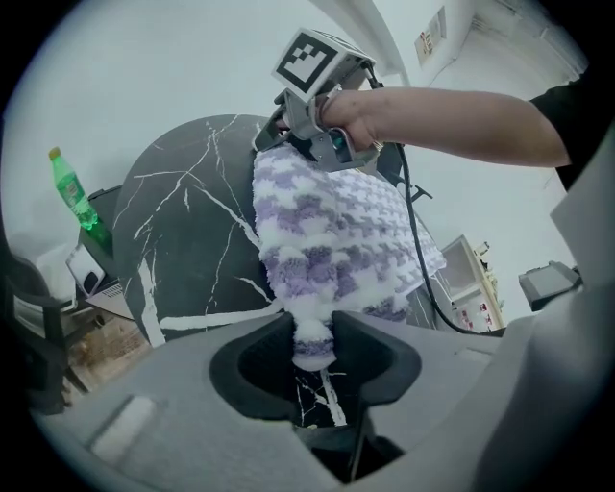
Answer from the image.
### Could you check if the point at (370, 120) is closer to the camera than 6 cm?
No

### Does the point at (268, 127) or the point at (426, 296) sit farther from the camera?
The point at (426, 296)

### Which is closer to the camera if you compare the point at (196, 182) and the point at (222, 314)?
The point at (222, 314)

